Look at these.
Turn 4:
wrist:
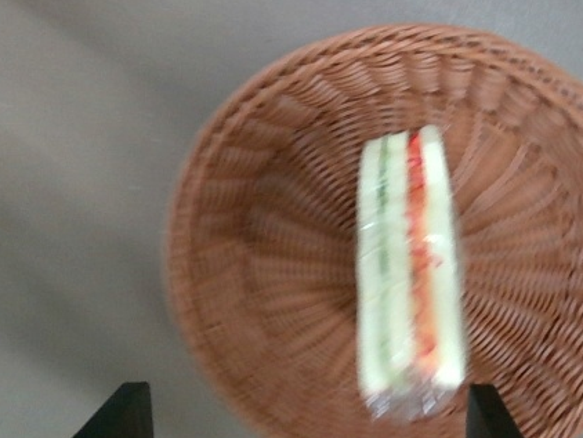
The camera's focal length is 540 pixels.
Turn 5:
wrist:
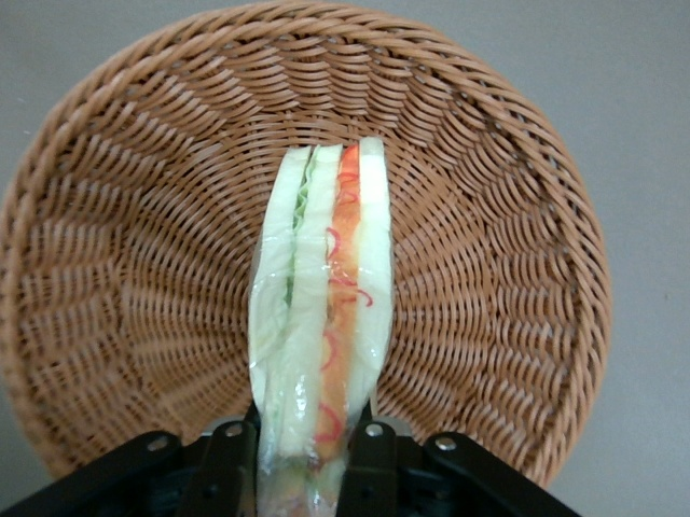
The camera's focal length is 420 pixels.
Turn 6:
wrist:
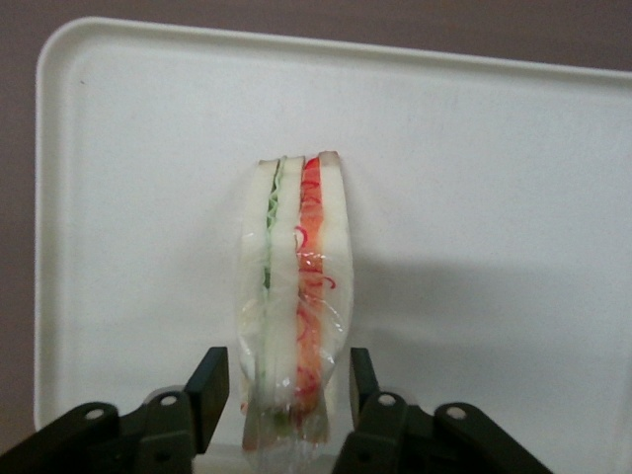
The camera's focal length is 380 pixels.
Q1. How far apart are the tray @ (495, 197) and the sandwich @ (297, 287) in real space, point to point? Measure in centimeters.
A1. 14.1 cm

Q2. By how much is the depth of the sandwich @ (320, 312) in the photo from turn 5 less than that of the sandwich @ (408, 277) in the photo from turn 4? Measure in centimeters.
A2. 12.4 cm

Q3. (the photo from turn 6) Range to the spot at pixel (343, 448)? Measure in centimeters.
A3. 8.7 cm

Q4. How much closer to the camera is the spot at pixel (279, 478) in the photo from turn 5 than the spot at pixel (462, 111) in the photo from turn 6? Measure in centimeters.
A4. 9.6 cm

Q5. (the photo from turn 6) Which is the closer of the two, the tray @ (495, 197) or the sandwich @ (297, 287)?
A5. the sandwich

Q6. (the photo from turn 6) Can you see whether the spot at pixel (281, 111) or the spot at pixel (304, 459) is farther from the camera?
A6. the spot at pixel (281, 111)

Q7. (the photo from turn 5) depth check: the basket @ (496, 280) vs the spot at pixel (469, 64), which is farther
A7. the basket @ (496, 280)

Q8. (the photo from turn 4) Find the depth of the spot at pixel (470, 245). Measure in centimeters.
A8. 33.7 cm

